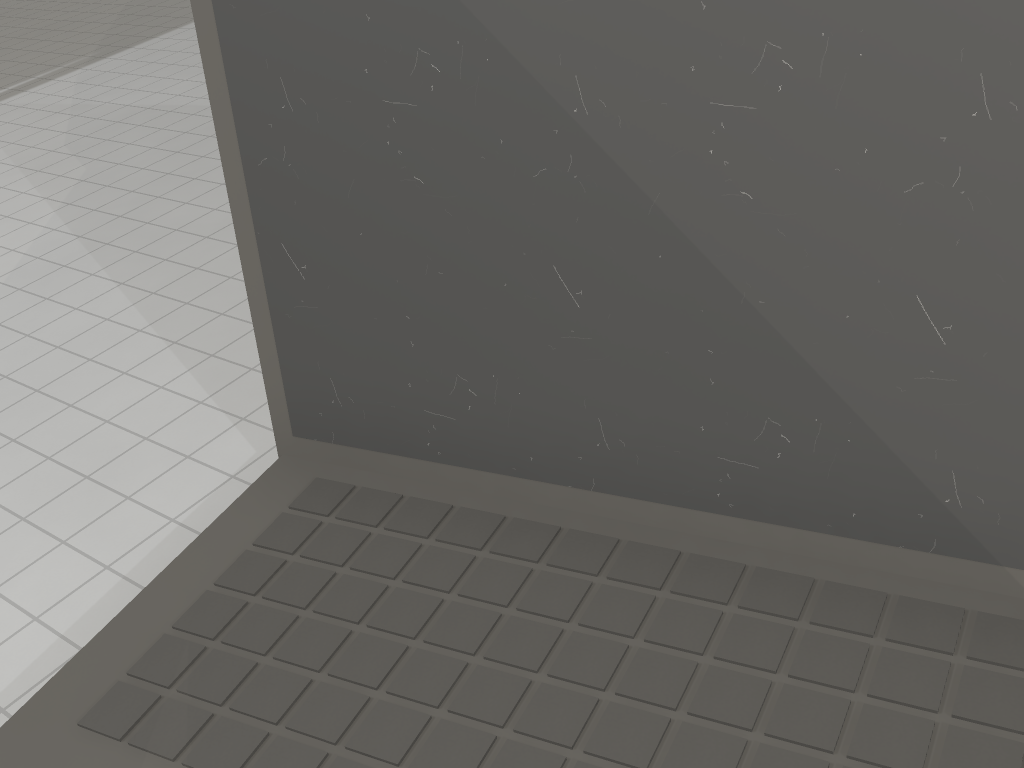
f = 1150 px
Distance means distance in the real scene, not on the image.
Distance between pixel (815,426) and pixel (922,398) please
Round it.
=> 3 centimetres
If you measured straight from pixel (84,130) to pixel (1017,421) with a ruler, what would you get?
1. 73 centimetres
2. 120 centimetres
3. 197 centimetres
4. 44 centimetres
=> 1
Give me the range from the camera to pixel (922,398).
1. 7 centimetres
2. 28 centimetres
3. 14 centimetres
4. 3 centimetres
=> 2
